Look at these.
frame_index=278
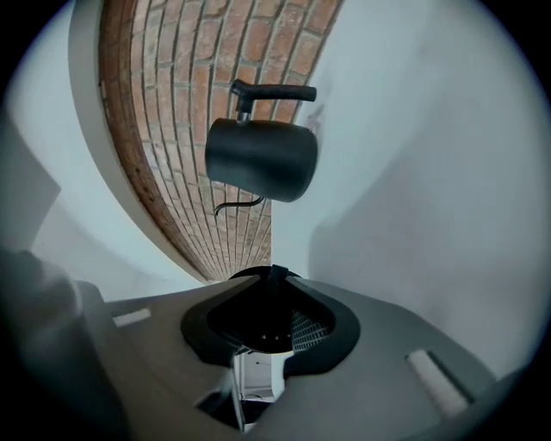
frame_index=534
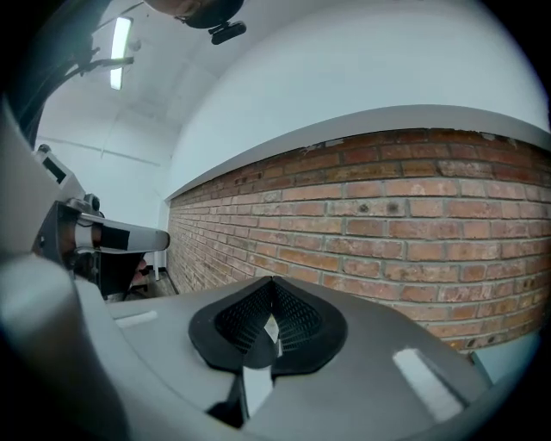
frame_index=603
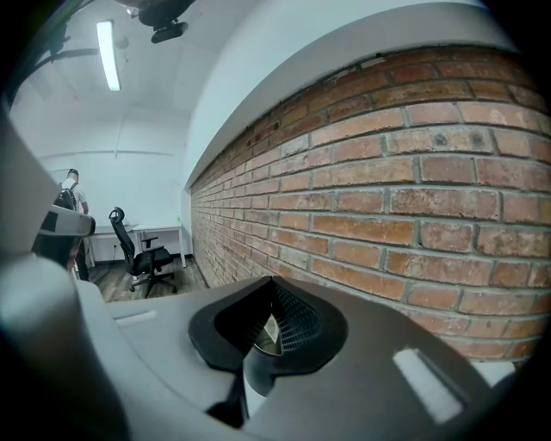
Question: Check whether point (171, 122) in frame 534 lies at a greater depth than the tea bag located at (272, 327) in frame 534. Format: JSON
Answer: {"estimate": true}

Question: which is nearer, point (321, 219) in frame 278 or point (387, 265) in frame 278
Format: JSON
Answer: {"estimate": "point (387, 265) in frame 278"}

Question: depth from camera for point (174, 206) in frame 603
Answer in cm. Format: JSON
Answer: {"estimate_cm": 210.8}

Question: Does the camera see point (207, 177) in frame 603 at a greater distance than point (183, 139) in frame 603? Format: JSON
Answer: {"estimate": false}

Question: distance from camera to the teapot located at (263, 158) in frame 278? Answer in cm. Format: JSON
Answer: {"estimate_cm": 15.3}

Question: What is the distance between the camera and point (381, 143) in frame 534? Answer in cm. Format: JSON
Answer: {"estimate_cm": 30.4}

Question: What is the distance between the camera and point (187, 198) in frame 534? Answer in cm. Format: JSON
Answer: {"estimate_cm": 134.9}

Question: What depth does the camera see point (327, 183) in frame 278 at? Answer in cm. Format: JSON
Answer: {"estimate_cm": 13.9}

